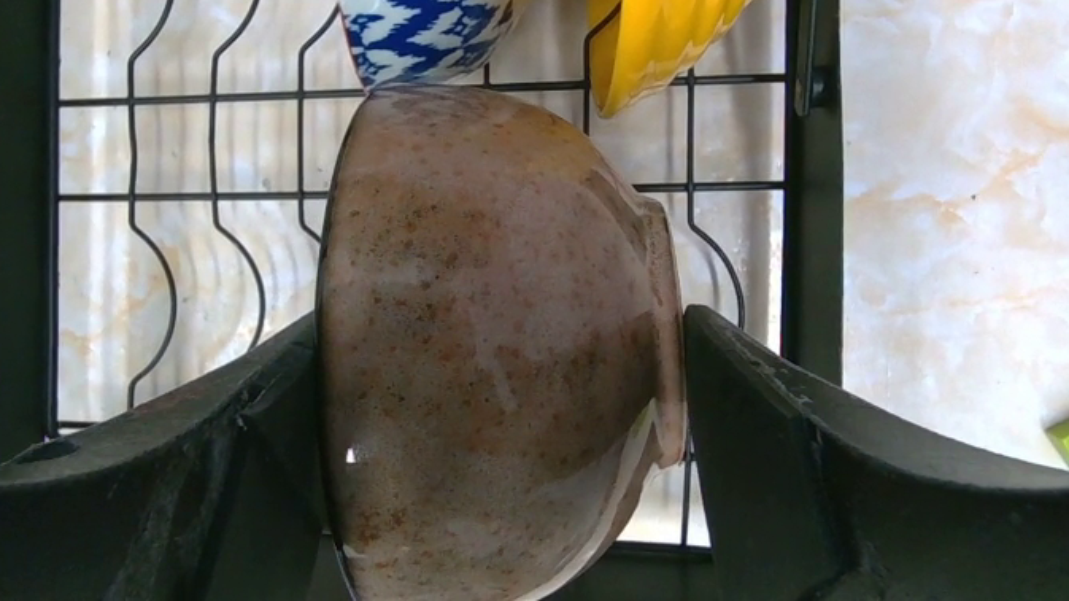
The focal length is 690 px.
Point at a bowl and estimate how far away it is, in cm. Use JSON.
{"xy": [499, 290], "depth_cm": 11.4}
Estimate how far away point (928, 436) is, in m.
0.08
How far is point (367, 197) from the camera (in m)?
0.12
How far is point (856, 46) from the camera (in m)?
0.25
